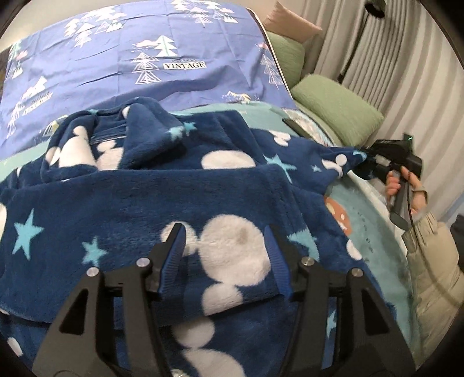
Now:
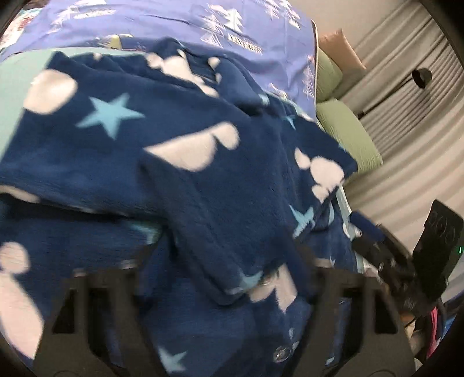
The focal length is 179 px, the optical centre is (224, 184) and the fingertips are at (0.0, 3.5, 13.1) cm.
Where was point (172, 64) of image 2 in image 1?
[66, 151]
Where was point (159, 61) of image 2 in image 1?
[57, 153]
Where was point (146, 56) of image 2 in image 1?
[46, 154]
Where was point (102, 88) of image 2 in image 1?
[18, 210]
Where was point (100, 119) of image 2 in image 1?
[21, 244]
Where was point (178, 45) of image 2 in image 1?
[83, 118]
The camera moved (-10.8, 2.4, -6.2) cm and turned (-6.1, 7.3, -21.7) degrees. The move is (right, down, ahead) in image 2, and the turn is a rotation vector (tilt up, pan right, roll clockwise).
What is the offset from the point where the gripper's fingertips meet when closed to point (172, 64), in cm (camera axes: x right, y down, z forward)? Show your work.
Match in image 1: (66, 151)
Lens distortion: too large to triangulate
Depth ≈ 17.4 cm
Right of the camera ≈ -6.3 cm
Down from the camera ≈ -14.5 cm
Offset = (right, down, depth) - fingertips = (-6.3, -14.5, 17.4) - (0.0, 3.5, 13.1) = (-6.3, -18.0, 4.3) cm
If I closed now, would that point be between the fingertips? no
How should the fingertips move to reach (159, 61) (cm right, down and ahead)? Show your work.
Match in image 1: (57, 153)
Lens distortion: too large to triangulate
Depth ≈ 16.6 cm
Right of the camera ≈ -7.8 cm
Down from the camera ≈ -14.7 cm
Offset = (right, down, depth) - fingertips = (-7.8, -14.7, 16.6) - (0.0, 3.5, 13.1) = (-7.8, -18.2, 3.5) cm
If I closed now, would that point be between the fingertips? no
